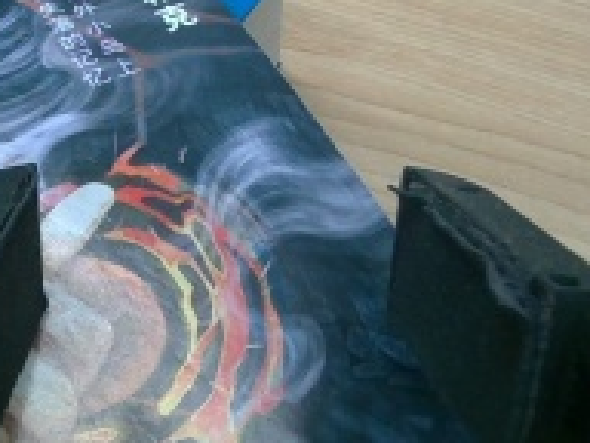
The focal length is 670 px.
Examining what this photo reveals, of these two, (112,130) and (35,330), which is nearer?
(35,330)

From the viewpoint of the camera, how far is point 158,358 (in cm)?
8.9

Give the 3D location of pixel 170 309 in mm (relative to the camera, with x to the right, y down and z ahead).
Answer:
(-17, 12, 92)

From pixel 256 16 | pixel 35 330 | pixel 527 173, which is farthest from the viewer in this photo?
pixel 527 173

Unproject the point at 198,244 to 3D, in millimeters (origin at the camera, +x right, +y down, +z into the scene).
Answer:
(-14, 3, 98)

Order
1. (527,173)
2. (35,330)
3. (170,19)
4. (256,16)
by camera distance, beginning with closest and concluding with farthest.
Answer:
(35,330) < (170,19) < (256,16) < (527,173)

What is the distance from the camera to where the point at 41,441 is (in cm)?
8.1

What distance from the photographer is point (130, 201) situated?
0.327ft

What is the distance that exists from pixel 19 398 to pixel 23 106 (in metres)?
0.052

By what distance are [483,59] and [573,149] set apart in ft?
0.115

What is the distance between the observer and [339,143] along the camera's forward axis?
0.181 m

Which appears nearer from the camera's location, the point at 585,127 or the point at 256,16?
the point at 256,16

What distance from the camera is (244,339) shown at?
0.092 metres

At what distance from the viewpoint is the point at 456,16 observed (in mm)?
207

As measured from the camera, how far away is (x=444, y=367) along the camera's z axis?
0.081 metres

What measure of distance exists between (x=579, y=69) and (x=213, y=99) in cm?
12.2

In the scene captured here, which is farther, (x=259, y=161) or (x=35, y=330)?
(x=259, y=161)

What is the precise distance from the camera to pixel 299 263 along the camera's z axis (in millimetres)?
99

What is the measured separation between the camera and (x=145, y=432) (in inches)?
3.33

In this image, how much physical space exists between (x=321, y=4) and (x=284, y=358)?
14.6 centimetres

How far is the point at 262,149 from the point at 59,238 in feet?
0.118

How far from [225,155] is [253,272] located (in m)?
0.021

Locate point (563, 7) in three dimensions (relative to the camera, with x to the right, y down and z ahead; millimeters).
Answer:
(76, -63, 208)
